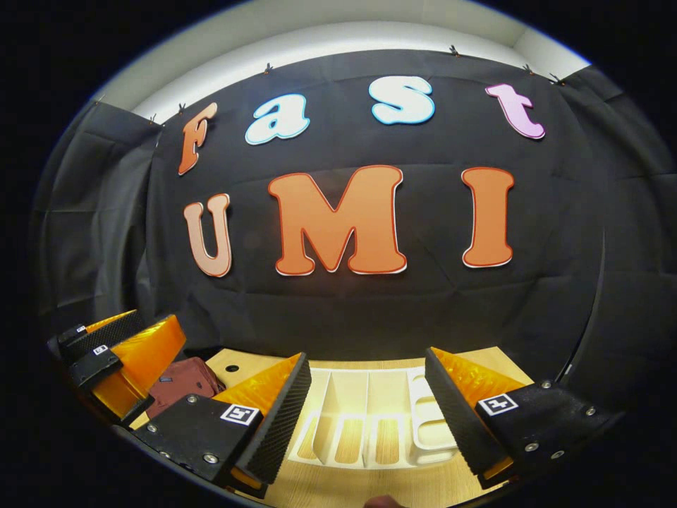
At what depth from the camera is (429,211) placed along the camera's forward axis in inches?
22.72

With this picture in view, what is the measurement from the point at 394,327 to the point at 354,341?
14.6cm

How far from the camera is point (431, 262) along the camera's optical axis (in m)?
0.607

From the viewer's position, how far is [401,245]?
60.7 centimetres

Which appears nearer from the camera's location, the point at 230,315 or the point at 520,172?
the point at 520,172

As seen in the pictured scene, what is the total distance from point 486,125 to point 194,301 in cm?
126.1

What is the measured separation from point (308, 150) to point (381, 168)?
0.221 meters

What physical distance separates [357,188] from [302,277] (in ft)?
1.110

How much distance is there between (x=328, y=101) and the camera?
1.794 ft

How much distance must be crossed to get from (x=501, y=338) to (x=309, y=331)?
70.7 cm

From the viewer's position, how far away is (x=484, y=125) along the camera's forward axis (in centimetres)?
47.8

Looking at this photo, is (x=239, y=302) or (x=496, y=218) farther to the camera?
(x=239, y=302)

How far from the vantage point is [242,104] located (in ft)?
1.967

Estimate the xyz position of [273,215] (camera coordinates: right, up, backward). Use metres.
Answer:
(-0.199, 0.132, -0.658)

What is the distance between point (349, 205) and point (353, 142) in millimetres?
213

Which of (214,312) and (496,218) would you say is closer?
(496,218)

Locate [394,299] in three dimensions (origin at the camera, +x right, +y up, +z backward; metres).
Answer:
(0.166, -0.154, -0.648)

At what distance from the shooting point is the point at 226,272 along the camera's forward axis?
71.4 cm

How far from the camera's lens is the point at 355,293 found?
66.2cm

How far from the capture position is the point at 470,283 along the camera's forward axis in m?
0.600

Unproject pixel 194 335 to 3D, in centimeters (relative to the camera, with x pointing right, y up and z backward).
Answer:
(-62.1, -38.0, -76.0)
